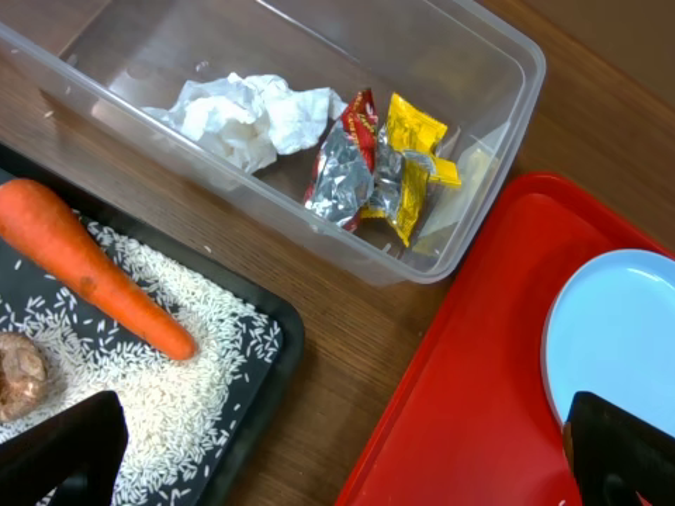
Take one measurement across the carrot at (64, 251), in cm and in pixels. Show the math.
Real size ≈ 14.1 cm
Edges: (0, 187), (171, 358)
Apparent size = √((171 - 0)² + (358 - 187)²) = 242 px
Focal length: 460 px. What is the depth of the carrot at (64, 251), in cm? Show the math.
Distance from the camera = focal length × real size / apparent size = 460 × 14.1 / 242 = 26.8 cm
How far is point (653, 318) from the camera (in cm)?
38.2
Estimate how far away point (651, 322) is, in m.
0.38
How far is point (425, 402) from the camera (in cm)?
32.7
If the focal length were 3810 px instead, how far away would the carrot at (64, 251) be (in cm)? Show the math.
Distance from the camera = focal length × real size / apparent size = 3810 × 14.1 / 242 = 222.0 cm
